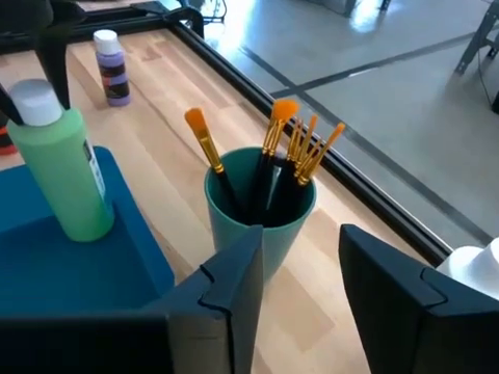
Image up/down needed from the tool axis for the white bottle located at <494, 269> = Down
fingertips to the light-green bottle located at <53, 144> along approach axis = 143 mm
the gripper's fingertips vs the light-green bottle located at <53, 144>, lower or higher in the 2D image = Lower
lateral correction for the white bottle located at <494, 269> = 117 mm right
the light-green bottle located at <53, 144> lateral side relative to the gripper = Left
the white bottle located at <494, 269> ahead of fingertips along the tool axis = 71 mm
